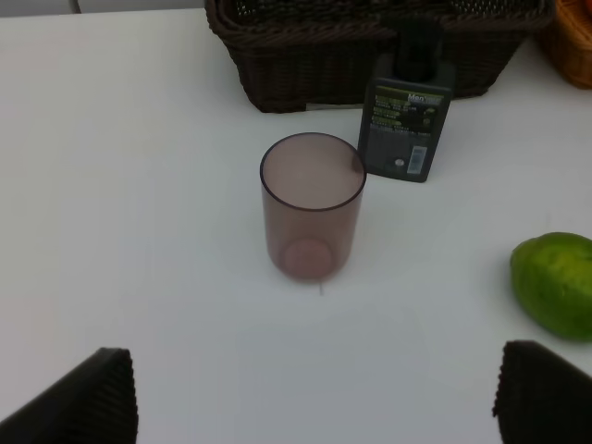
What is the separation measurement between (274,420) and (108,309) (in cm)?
14.2

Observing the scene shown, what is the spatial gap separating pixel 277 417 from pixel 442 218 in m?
0.212

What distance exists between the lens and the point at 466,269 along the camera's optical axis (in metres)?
0.434

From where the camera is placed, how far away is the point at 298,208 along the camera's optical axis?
1.114ft

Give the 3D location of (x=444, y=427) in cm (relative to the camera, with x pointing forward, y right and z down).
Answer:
(35.8, 9.1, 12.8)

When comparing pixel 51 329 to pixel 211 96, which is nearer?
pixel 51 329

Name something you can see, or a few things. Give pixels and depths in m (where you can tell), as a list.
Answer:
- mauve cup (312, 206)
- dark green pump bottle (407, 111): 0.424 m

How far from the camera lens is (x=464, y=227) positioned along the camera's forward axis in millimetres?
459

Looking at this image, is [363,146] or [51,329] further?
[363,146]

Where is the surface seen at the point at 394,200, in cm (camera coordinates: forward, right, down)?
(47.4, 7.9, -2.2)

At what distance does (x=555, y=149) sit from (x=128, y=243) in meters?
0.386

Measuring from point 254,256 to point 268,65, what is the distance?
164mm

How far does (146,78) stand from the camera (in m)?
0.551

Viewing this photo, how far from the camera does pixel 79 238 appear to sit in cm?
43.5

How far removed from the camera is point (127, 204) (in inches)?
17.97

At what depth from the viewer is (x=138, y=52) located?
57.5 centimetres

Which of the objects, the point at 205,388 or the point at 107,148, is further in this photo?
the point at 107,148

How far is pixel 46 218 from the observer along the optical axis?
444mm
